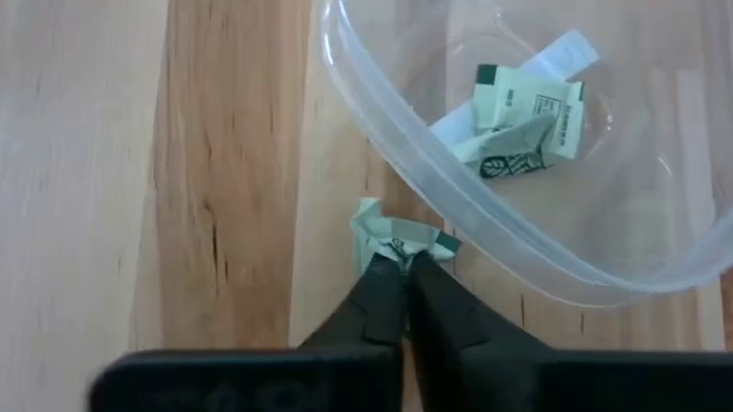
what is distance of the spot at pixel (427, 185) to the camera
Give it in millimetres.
109 mm

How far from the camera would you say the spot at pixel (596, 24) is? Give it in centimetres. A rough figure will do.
12 cm

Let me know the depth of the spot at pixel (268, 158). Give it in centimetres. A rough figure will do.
11 cm

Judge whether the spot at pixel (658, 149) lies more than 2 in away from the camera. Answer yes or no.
yes

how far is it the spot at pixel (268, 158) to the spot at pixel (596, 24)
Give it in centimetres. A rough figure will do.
11 cm

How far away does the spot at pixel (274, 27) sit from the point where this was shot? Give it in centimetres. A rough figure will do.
11 cm

